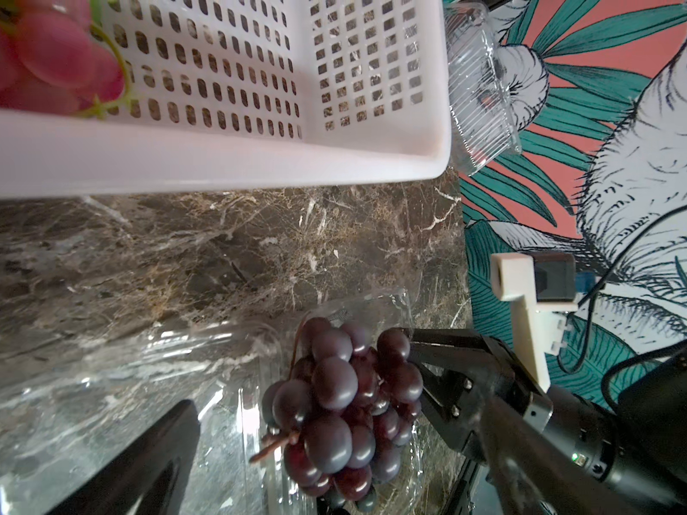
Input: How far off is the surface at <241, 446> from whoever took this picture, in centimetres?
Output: About 19.1 centimetres
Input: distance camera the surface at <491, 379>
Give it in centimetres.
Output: About 18.7 centimetres
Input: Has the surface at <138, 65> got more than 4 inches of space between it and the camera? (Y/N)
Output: Y
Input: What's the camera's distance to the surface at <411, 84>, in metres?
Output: About 0.200 metres
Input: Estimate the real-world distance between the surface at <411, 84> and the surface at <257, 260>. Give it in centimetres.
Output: About 15.7 centimetres
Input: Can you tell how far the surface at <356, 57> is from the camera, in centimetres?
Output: About 21.7 centimetres
